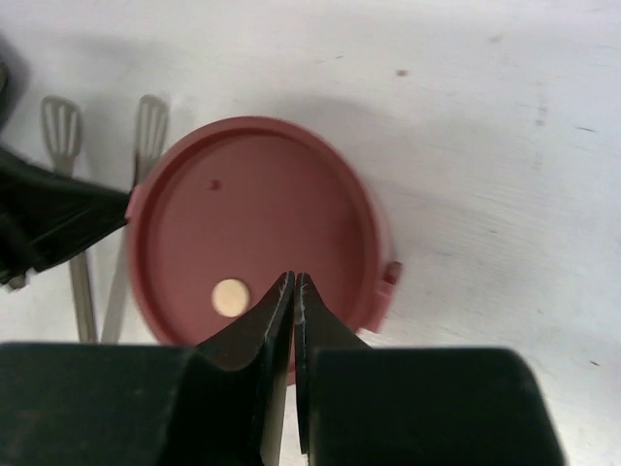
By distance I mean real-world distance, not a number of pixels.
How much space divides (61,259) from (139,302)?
9.4 centimetres

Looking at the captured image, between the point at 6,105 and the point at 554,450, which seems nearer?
the point at 554,450

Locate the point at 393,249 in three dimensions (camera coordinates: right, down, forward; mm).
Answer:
(68, 9, 315)

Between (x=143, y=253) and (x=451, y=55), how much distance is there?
0.897ft

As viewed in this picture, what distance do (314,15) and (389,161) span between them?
146mm

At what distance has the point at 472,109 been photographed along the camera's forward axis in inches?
11.72

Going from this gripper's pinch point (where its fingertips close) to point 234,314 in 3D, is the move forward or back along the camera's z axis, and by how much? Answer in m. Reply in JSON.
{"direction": "forward", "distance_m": 0.060}

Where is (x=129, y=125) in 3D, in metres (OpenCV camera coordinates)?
(-0.182, -0.114, 0.379)

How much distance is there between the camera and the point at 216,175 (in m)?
0.214

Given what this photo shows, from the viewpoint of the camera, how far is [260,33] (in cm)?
34.2

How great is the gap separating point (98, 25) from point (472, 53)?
365 millimetres

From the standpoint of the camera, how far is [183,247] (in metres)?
0.219

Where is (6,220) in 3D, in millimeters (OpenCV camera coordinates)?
(-191, -11, 235)

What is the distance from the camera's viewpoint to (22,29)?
412 millimetres

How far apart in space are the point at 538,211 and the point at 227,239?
0.233 metres

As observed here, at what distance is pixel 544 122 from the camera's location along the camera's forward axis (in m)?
0.285

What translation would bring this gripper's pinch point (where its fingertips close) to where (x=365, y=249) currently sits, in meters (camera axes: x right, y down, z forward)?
(0.033, -0.011, 0.037)

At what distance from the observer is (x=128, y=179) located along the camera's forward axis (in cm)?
38.0

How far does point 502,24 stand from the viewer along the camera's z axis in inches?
11.46

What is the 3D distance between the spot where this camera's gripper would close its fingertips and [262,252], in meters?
0.061

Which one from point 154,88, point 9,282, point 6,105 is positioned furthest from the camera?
point 6,105

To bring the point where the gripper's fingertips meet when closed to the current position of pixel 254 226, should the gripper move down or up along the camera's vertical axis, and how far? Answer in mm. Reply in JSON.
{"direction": "up", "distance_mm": 23}

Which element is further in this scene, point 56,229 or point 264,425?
point 56,229

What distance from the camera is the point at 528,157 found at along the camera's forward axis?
288 mm

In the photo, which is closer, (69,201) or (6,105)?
(69,201)

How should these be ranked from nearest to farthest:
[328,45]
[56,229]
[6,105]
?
[56,229], [328,45], [6,105]

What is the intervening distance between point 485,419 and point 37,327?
502 millimetres
